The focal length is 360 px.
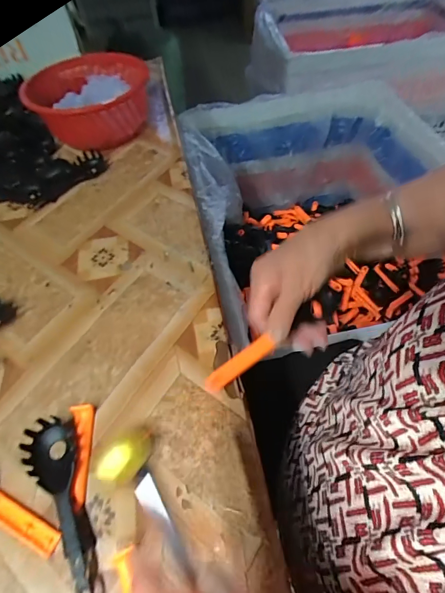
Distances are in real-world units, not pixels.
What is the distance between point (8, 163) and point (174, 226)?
29.6 cm

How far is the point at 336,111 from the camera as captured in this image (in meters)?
1.179

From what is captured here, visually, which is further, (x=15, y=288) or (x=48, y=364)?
(x=15, y=288)

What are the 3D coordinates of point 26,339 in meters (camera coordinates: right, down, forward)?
(-0.193, 0.042, 0.352)

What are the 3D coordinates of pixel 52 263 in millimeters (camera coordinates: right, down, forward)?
(-196, -39, 411)

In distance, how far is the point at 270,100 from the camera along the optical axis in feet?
3.704

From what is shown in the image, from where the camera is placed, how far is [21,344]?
34.9cm

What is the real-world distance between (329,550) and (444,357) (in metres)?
0.164

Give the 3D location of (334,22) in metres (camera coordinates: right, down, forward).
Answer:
(0.615, -1.504, 1.961)

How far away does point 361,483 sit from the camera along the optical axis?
9.53 inches

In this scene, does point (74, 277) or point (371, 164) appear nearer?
point (74, 277)

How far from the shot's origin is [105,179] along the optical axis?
0.500 meters

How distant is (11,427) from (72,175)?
343 mm

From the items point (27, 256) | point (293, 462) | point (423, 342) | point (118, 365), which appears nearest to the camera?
point (423, 342)

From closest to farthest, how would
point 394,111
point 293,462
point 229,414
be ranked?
point 229,414, point 293,462, point 394,111

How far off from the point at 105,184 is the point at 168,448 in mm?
364

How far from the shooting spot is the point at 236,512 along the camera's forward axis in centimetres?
25.3

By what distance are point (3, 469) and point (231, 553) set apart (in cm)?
18.8

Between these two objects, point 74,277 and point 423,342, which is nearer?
point 423,342

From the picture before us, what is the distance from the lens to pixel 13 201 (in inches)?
18.97

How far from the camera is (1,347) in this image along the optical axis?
347mm

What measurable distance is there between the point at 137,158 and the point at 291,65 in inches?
46.94

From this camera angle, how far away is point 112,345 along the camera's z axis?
34.1 cm
